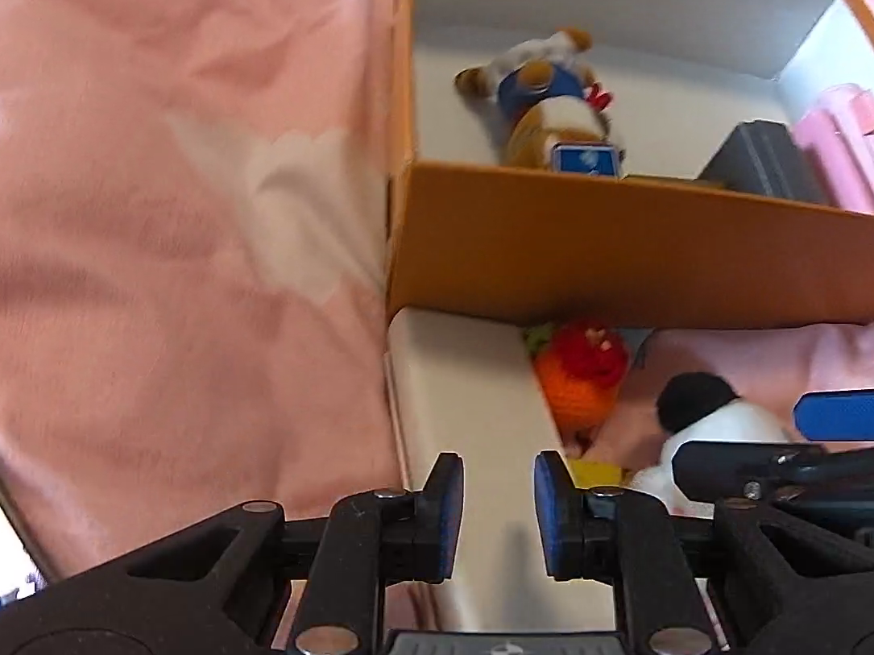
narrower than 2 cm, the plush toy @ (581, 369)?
no
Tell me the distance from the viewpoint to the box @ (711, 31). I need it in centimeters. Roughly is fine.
around 38 cm
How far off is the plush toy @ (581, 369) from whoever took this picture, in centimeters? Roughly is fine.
around 26 cm
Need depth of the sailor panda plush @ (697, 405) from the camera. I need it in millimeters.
around 234 mm
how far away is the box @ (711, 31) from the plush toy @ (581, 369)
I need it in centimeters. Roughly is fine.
around 29 cm
